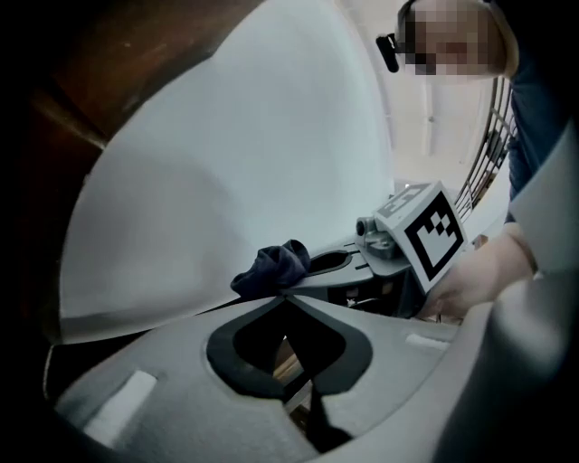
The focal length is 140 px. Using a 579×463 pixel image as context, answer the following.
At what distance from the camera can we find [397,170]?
11.309 ft

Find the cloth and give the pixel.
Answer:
[270, 269]

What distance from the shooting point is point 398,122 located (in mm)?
2594

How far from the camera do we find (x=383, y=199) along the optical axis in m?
1.283

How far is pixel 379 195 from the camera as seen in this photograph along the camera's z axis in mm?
1054
